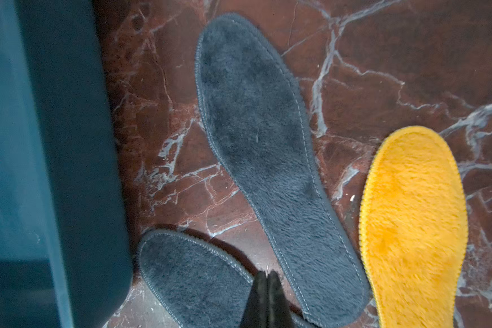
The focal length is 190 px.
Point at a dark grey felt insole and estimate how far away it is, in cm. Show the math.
Position in the image: (200, 284)
Edges: (175, 320), (205, 242)
Span in the image = sqrt((205 - 175)^2 + (320 - 242)^2) = 84 px
Real span: about 7.8 cm
Distance = focal length * real span / span in the image = 190 * 7.8 / 84 = 17.6 cm
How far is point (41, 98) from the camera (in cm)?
10.1
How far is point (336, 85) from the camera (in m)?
0.15
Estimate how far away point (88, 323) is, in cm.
12.0
